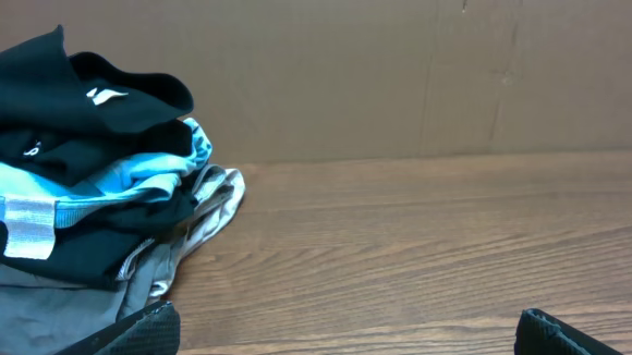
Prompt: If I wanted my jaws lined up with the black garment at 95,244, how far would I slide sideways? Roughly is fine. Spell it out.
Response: left: eight inches

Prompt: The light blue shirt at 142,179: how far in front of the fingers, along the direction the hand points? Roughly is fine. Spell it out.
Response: eight inches

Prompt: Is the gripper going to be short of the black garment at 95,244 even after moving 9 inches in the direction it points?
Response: no

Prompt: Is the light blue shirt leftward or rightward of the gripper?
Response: left

